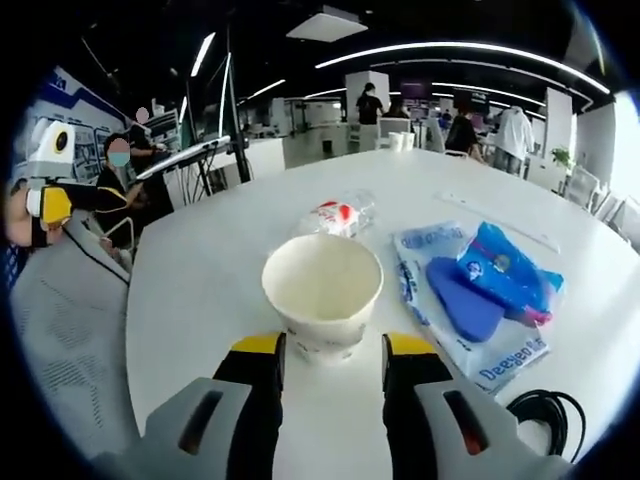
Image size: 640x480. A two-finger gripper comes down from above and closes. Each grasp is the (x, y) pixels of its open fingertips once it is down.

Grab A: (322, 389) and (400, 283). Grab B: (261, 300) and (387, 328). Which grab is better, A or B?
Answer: B

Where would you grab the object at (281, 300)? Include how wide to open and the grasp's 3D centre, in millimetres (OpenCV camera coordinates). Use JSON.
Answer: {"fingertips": [[258, 308], [391, 291]], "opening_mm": 89, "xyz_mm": [-4, 38, 132]}

